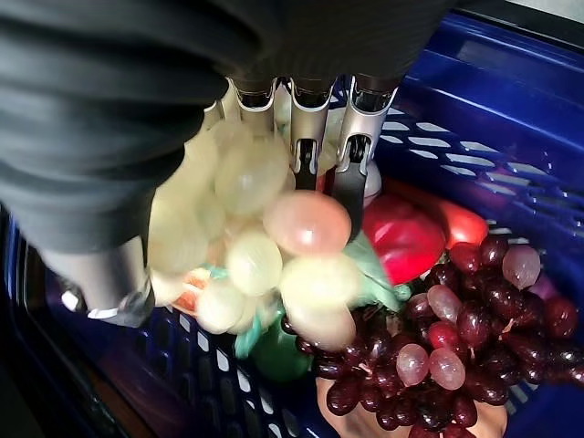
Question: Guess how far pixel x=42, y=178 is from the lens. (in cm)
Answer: 6.1 centimetres

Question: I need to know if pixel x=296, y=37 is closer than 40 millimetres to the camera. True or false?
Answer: false

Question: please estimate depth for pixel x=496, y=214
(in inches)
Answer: 8.8 inches

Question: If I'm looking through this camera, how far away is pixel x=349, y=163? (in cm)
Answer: 11.9 centimetres

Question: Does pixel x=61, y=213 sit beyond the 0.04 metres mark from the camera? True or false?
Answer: true

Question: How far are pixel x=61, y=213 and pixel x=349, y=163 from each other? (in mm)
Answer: 99 millimetres

